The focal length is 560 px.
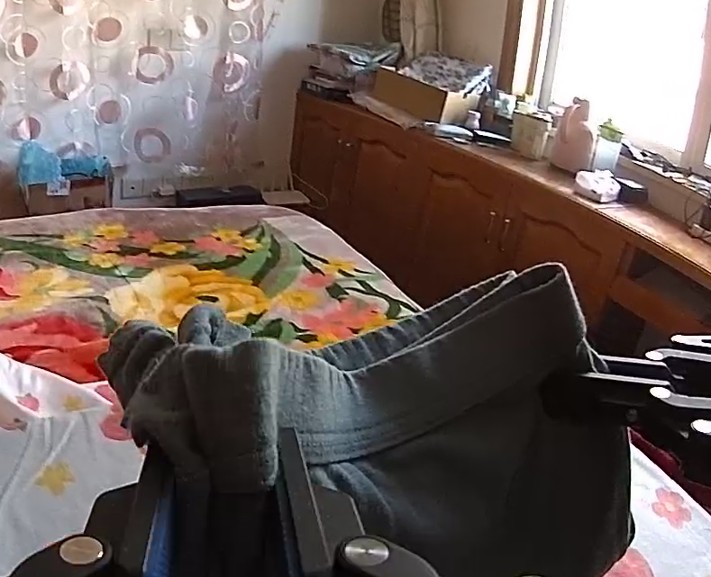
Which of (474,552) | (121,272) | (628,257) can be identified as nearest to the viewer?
(474,552)

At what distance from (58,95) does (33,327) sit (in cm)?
124.3

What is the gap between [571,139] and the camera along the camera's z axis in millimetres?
1672

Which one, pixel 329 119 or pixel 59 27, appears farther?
pixel 329 119

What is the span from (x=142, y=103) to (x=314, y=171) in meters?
0.747

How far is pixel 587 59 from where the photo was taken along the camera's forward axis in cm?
181.9

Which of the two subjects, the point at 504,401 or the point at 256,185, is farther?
the point at 256,185

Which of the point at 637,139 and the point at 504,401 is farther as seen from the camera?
the point at 637,139

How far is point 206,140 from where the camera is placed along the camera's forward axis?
6.882 ft

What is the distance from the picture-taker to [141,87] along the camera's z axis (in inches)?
73.33

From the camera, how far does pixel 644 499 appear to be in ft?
1.278

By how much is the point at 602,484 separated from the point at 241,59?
84.79 inches

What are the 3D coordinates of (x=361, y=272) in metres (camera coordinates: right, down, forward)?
(0.016, -0.039, 1.347)

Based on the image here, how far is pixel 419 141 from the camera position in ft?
6.031

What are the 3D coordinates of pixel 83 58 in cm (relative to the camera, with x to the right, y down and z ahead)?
(-91.4, -83.6, 168.8)

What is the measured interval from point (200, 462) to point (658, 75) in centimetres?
202.8

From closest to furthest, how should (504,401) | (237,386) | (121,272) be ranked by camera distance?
(237,386) → (504,401) → (121,272)

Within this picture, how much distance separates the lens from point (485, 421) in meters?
0.165

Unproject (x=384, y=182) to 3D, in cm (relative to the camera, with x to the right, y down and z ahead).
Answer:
(11.1, -37.8, 199.3)

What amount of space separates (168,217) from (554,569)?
1.393 m

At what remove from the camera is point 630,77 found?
1.711 meters

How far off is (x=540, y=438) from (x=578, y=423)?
0.018 meters

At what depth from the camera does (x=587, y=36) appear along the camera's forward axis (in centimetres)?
179.1
